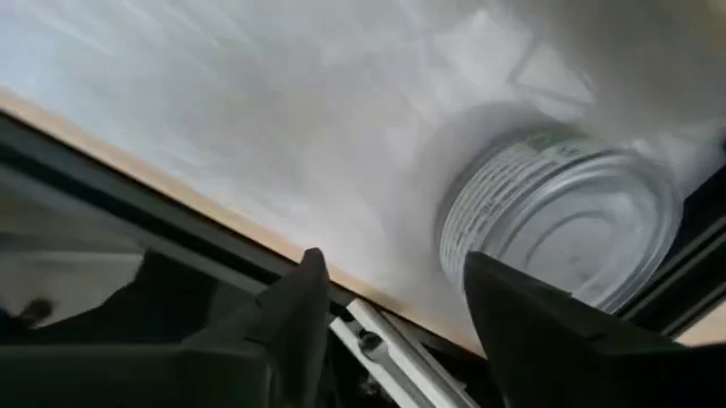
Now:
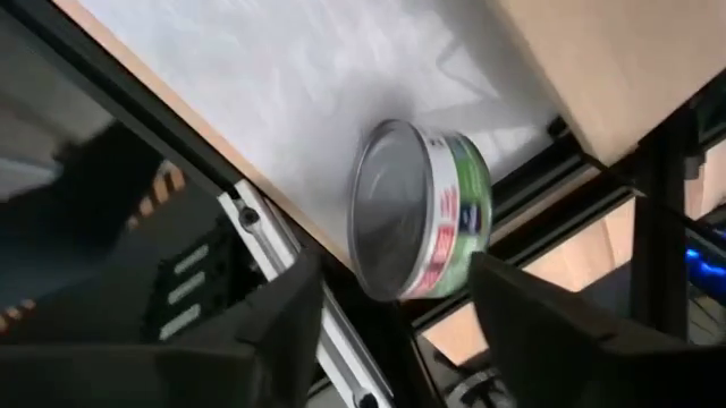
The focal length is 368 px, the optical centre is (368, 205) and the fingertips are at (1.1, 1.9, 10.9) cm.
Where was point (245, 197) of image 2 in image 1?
[361, 320]
